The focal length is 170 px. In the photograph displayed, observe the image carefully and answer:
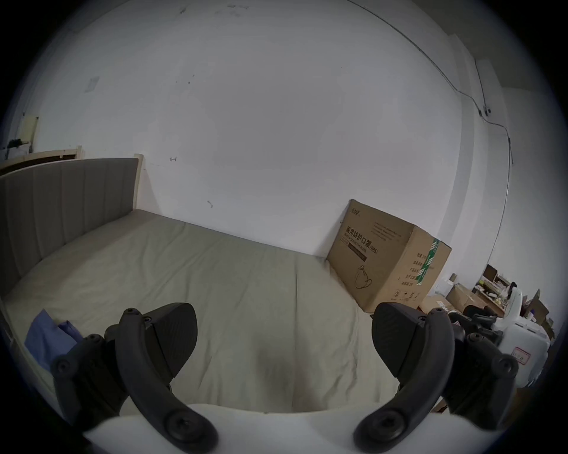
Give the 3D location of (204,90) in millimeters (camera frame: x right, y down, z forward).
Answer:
(-523, -898, 776)

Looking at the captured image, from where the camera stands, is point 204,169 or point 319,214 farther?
point 319,214

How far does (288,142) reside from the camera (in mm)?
979

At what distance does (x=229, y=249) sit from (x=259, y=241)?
0.926ft

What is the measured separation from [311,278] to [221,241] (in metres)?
0.561

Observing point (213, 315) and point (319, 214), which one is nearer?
point (213, 315)

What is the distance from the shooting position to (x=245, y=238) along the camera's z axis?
3.683 ft

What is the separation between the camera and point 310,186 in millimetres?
1087

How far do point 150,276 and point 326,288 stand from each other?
82.1 centimetres

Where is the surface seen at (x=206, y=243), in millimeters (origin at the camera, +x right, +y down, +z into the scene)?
(-429, 85, 867)

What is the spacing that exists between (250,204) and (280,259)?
1.309 feet

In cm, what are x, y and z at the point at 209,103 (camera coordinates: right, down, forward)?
(-48.1, -79.7, 81.4)

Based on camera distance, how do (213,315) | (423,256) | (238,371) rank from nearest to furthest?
(238,371) < (213,315) < (423,256)

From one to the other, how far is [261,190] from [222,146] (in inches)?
14.97

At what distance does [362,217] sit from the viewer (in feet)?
3.264

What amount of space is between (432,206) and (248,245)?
1838 mm

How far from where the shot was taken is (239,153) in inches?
37.60

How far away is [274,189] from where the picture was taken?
105.9 centimetres

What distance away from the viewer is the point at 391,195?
1.198m

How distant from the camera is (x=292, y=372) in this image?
347mm

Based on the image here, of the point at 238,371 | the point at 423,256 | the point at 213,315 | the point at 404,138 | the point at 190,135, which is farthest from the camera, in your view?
the point at 404,138

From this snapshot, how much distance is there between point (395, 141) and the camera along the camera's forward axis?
41.71 inches

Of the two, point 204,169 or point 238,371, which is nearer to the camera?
point 238,371
